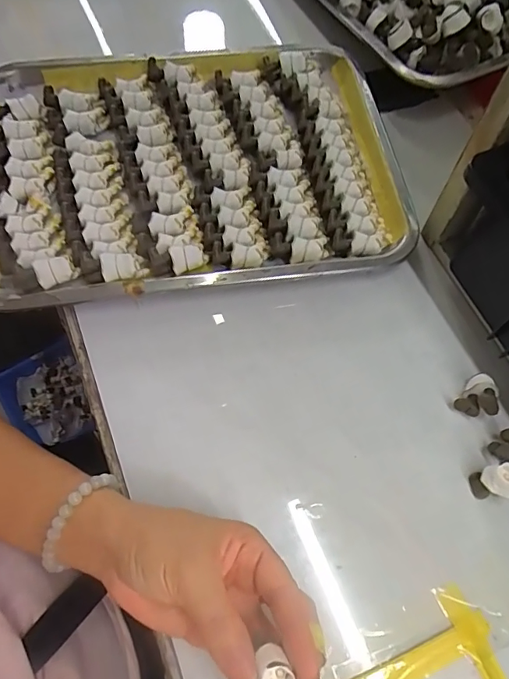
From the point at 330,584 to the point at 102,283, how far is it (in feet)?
0.836

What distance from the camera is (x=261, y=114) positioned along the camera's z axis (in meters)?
0.420

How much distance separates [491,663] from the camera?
249 millimetres

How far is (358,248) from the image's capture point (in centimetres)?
36.5

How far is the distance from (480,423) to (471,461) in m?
0.028

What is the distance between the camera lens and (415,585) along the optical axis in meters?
0.270

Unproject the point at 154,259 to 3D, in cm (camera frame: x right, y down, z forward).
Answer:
(-7.3, -5.7, 34.6)

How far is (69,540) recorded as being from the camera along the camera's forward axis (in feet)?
0.842

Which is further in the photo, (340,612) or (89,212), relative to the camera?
(89,212)

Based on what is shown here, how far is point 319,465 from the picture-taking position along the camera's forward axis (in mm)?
301

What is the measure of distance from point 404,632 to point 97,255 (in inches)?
12.55

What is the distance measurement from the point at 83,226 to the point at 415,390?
276mm

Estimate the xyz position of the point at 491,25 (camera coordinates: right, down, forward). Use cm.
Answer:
(20.9, -27.4, 43.1)

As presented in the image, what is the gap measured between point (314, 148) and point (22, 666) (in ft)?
1.421

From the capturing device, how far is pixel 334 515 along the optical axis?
0.288m

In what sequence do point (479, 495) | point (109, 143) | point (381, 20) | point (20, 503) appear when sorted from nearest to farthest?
point (20, 503) → point (479, 495) → point (109, 143) → point (381, 20)

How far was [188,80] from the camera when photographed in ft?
1.454

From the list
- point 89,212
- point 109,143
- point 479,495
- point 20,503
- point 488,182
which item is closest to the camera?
point 20,503

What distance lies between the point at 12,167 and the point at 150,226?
12.7 cm

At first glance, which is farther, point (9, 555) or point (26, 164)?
point (26, 164)

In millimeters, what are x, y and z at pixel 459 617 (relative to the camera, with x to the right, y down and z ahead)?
(122, 166, 261)

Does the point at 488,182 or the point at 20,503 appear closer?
the point at 20,503

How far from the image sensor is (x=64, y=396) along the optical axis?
1108 millimetres
